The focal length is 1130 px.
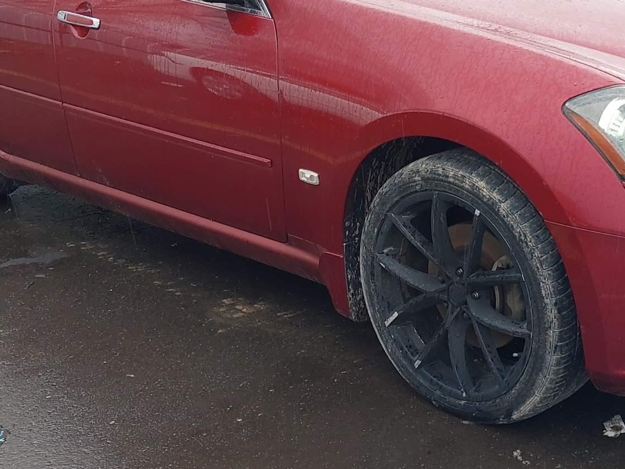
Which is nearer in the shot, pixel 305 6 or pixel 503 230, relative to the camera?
pixel 503 230

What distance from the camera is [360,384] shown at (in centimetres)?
349

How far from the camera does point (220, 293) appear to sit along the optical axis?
14.0 ft

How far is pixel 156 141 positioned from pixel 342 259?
0.88 metres

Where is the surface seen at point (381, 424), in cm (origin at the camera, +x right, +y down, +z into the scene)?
(20, 54, 324)

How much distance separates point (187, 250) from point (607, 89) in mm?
2427

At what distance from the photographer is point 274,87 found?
341 centimetres

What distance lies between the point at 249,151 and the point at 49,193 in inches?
94.7

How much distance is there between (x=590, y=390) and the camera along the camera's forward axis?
333 cm

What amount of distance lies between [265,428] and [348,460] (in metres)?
0.32

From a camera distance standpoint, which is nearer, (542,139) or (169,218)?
(542,139)

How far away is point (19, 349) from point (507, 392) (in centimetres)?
177

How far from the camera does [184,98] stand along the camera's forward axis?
3.74 meters

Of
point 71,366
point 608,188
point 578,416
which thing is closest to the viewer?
point 608,188

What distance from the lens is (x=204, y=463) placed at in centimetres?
313

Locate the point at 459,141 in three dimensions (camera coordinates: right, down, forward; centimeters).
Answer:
(39, -24, 294)

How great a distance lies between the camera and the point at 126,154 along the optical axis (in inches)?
162

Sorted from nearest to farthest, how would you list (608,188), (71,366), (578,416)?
1. (608,188)
2. (578,416)
3. (71,366)

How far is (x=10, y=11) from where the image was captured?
4493 mm

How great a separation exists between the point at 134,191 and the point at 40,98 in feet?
1.93

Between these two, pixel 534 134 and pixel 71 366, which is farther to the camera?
pixel 71 366

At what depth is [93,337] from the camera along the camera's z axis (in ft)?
13.1

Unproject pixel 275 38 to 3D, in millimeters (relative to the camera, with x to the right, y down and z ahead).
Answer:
(-108, -588, 3416)
